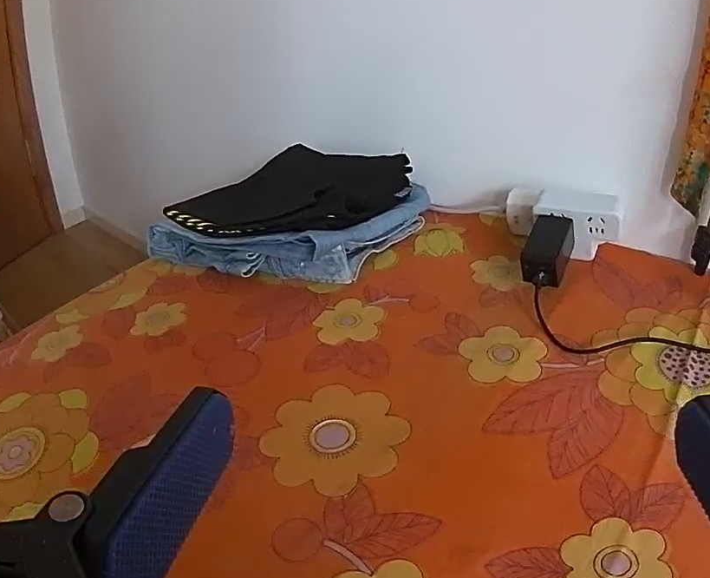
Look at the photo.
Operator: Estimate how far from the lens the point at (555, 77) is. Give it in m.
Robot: I'd estimate 0.523 meters.
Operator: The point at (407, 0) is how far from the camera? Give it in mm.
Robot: Looks like 593 millimeters.
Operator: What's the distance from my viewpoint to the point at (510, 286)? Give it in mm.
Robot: About 523 millimeters from the camera.
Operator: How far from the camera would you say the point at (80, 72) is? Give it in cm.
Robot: Somewhere near 134.8 centimeters.
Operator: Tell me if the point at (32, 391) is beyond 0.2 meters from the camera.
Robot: Yes
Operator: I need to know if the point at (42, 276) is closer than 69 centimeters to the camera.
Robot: No
